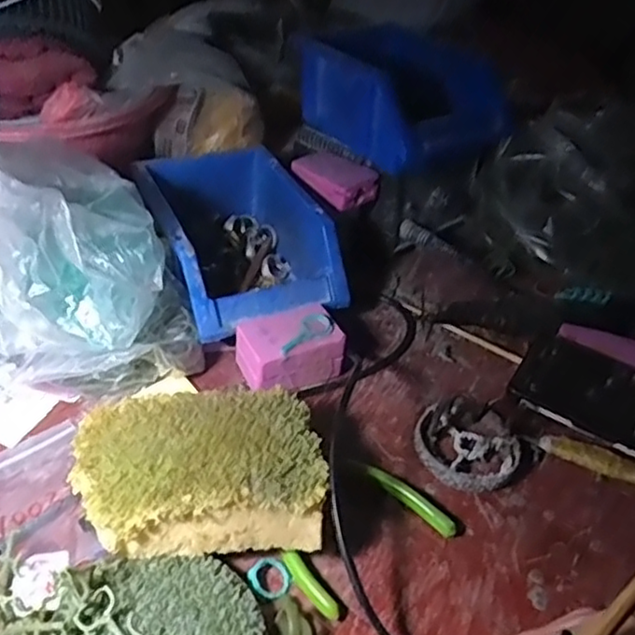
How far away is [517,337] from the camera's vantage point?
549mm

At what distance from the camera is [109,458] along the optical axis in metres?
0.367

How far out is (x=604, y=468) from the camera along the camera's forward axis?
0.443 meters

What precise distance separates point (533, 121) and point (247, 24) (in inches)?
13.01

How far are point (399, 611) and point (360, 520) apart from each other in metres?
0.057

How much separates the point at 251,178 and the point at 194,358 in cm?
20.8

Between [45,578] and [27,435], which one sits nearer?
[45,578]

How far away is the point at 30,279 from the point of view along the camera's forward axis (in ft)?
1.308

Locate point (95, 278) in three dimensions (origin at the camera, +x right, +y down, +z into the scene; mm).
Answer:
(-136, -24, 411)

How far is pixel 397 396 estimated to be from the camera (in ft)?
1.602

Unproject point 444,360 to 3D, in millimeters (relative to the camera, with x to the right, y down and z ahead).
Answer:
(100, 34, 522)

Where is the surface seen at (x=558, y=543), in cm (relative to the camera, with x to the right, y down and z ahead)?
(14.6, 13.6, 40.3)

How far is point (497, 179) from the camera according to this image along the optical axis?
60.4 centimetres

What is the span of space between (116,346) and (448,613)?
252 millimetres

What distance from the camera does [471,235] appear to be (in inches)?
25.38

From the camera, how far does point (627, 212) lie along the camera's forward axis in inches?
23.14

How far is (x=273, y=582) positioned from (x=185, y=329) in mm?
182

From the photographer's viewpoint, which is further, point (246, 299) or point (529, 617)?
point (246, 299)

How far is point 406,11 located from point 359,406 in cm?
55.7

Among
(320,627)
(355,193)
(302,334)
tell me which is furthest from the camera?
(355,193)

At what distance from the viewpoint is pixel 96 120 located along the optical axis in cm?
57.0

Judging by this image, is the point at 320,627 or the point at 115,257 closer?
the point at 320,627

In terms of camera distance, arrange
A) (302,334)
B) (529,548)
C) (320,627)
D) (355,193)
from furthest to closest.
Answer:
(355,193)
(302,334)
(529,548)
(320,627)
